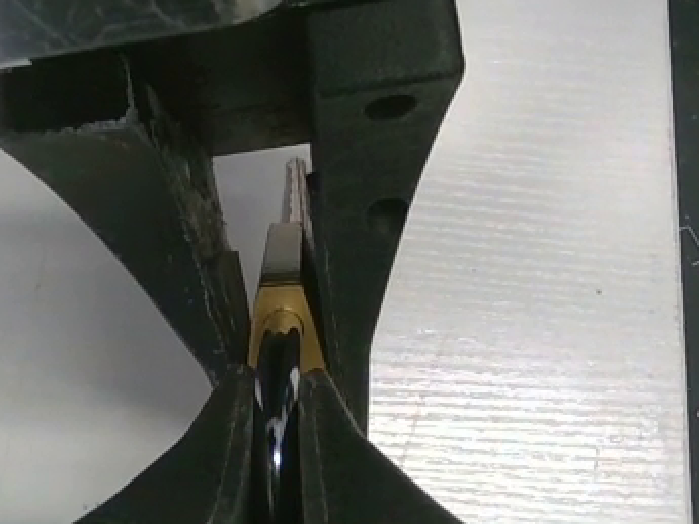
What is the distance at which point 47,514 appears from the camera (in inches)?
8.21

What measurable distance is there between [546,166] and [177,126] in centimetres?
14.3

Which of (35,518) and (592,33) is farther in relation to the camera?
(592,33)

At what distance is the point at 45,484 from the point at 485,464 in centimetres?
12.2

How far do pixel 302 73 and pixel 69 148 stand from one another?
0.144 feet

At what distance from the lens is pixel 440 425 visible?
0.223m

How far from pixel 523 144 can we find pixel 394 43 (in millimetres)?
151

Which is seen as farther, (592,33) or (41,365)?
(592,33)

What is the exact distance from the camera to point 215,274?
156 mm

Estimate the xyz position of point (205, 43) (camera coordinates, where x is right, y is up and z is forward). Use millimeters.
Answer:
(-22, 33, 118)

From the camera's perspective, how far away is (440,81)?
0.362ft

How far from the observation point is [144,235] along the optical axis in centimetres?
13.8

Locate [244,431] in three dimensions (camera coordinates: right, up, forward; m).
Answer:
(-0.015, -0.023, 0.107)

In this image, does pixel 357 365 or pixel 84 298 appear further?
pixel 84 298

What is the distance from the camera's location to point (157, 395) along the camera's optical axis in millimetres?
221

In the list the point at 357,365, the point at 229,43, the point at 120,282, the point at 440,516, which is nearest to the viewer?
the point at 440,516

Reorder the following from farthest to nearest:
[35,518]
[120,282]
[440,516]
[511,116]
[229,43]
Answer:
[511,116] > [120,282] > [35,518] > [229,43] > [440,516]

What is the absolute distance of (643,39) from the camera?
266mm

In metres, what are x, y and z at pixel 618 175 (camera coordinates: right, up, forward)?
(0.083, 0.027, 0.250)

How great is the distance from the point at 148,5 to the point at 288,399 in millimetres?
79

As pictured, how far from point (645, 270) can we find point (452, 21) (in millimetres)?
154

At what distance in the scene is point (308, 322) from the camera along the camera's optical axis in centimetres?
15.6

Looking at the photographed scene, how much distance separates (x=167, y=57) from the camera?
12.1cm
